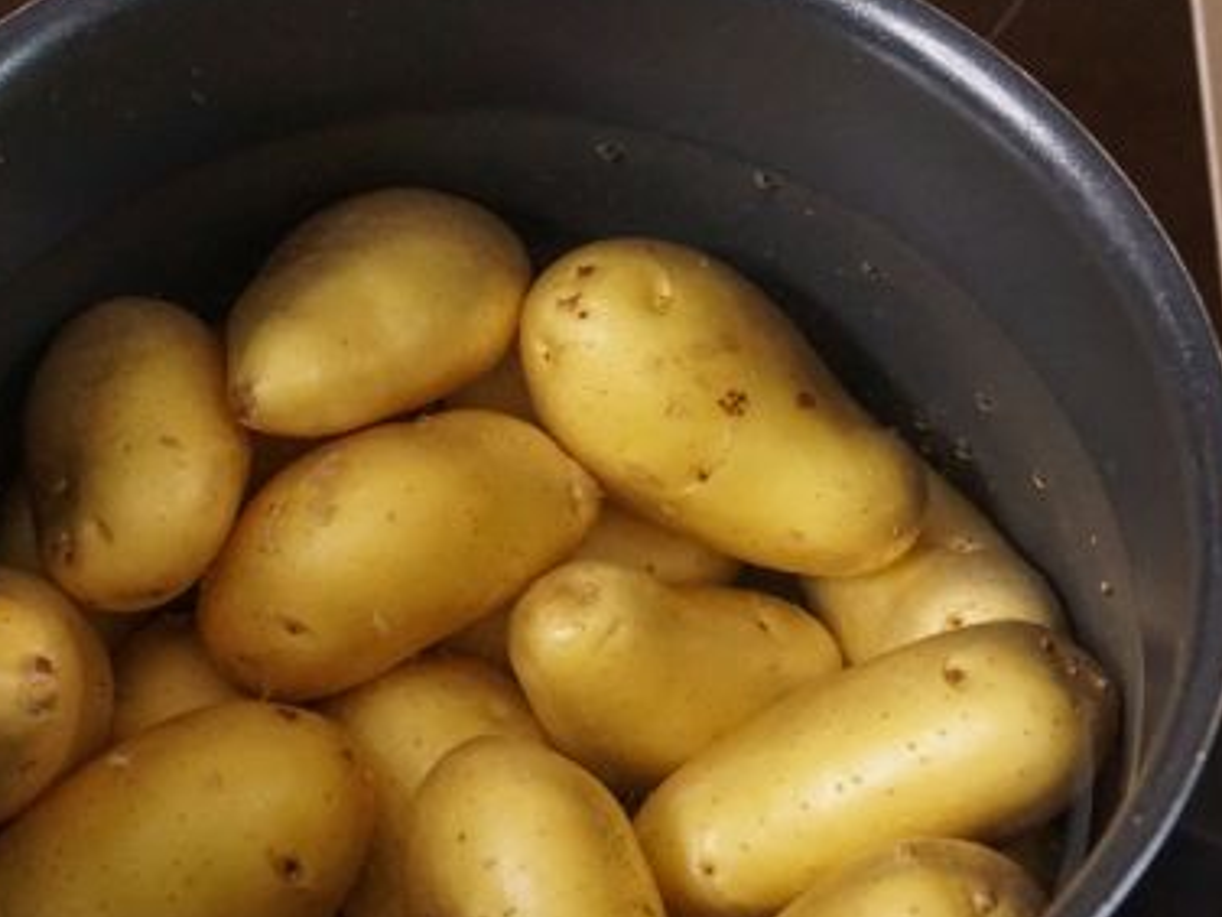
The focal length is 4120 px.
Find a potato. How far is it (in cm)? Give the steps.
Location: (879, 769)
Opposite edges: (651, 856), (1106, 681)
Size in pixels = sqrt((1106 - 651)^2 + (856 - 681)^2) = 487 px
Actual size ≈ 7.1 cm
Depth = focal length * actual size / size in pixels = 4120 * 7.1 / 487 = 60.1 cm
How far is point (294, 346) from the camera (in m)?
0.636
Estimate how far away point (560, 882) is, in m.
0.577
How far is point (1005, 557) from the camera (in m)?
0.645
